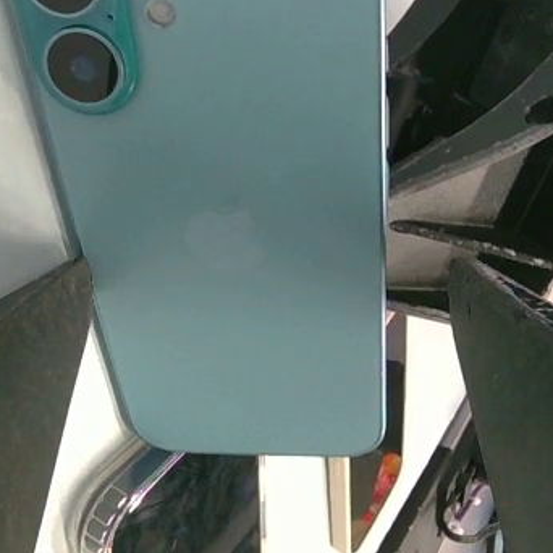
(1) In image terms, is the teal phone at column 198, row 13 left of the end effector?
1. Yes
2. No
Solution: 1
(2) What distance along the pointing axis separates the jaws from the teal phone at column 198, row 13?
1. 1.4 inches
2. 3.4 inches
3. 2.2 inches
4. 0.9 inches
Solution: 4
